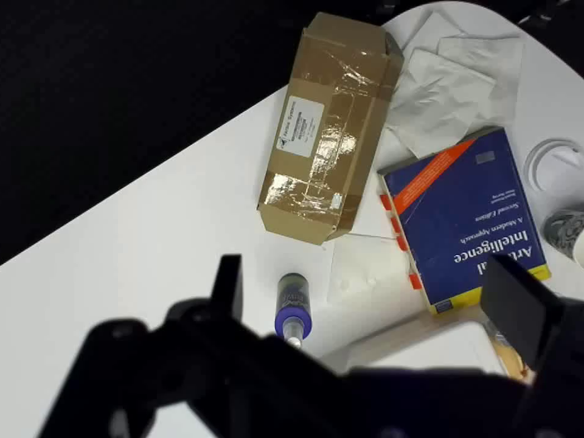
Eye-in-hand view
Q1. What does the white napkin at pixel (442, 90) measure across? A rough figure will do.
A1. 12cm

Q2. Depth reading at the white napkin at pixel (442, 90)? A rough figure will do.
A2. 65cm

